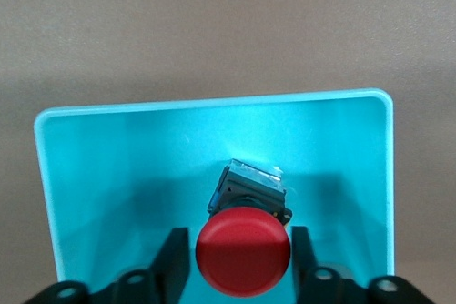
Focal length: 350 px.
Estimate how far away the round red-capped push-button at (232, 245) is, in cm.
14.7
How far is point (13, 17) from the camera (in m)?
0.203
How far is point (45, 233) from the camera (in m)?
0.225
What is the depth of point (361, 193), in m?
0.183
